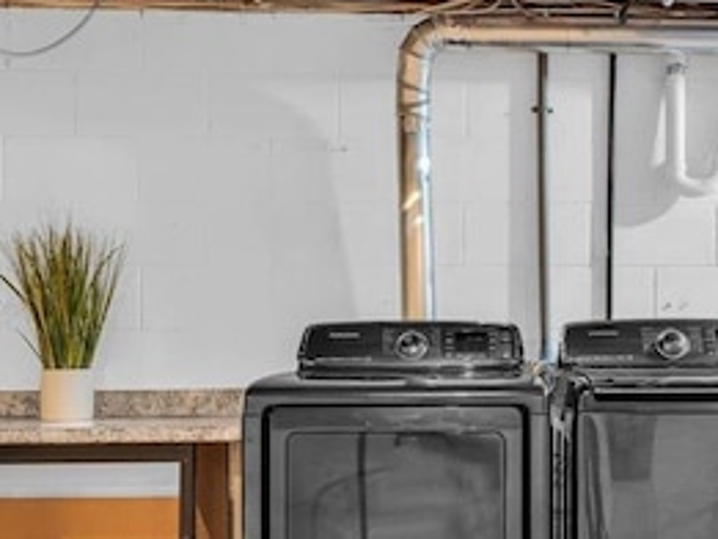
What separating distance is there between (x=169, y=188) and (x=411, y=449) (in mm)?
1525

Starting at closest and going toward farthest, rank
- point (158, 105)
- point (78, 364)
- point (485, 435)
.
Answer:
point (485, 435)
point (78, 364)
point (158, 105)

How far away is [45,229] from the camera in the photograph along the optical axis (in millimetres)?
3400

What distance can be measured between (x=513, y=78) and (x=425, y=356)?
45.7 inches

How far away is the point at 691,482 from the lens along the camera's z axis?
6.94 feet

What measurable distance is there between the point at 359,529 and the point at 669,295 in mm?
1541

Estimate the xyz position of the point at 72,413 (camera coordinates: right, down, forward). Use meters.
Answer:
(-0.79, 0.41, 2.87)

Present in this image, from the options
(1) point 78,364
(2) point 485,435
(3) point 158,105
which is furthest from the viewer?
(3) point 158,105

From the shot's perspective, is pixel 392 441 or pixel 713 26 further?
pixel 713 26

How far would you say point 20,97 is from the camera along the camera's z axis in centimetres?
345

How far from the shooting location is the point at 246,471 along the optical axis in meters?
2.27

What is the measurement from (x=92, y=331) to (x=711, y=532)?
179cm

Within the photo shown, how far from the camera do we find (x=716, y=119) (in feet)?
10.8

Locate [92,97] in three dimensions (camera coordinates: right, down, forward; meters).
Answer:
(-0.85, -0.55, 3.43)

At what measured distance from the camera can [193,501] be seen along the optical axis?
2.61 metres

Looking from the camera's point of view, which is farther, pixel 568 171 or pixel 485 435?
pixel 568 171

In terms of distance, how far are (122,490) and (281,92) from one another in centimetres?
140

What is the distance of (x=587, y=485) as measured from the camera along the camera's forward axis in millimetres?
2158

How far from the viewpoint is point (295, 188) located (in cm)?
337

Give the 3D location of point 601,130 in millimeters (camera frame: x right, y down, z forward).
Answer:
(821, -464, 3324)

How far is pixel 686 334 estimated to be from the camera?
2.69 m

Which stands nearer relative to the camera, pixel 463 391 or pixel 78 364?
pixel 463 391

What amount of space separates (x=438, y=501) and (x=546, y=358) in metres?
1.12
